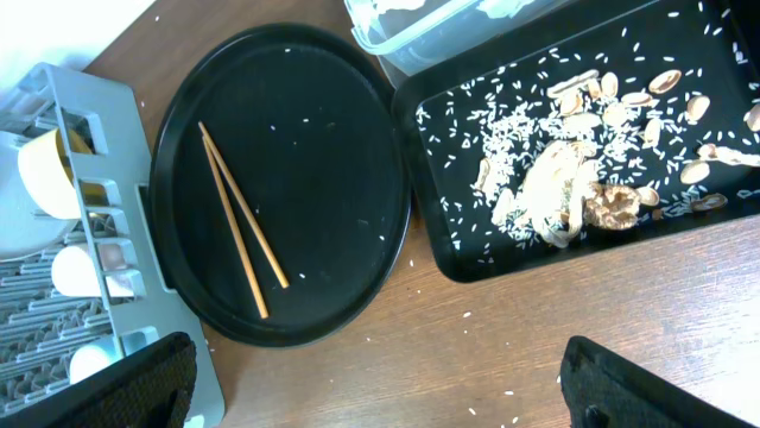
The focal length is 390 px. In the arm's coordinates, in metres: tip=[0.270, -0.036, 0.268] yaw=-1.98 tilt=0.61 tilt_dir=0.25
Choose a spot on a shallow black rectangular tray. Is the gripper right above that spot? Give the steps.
Shallow black rectangular tray: pixel (582, 29)
Going straight down, the gripper lands at: (497, 263)
Error right in the image ≈ 0.071 m
Error up in the image ≈ 0.198 m
Image right, in the arm's axes = (cos(yaw), sin(yaw)) = (cos(-1.98), sin(-1.98)) = (-0.398, -0.917)
Image up, in the arm's axes = (-sin(yaw), cos(yaw)) = (0.917, -0.398)
Move = error right × image right + error up × image up = 0.071 × (-0.398, -0.917) + 0.198 × (0.917, -0.398) = (0.153, -0.144) m
New position = tip + move = (0.270, -0.036) + (0.153, -0.144) = (0.423, -0.180) m
Distance to move = √(0.153² + (-0.144)²) = 0.210 m
Lined up (within 0.02 m)? 0.210 ≥ 0.02, so no
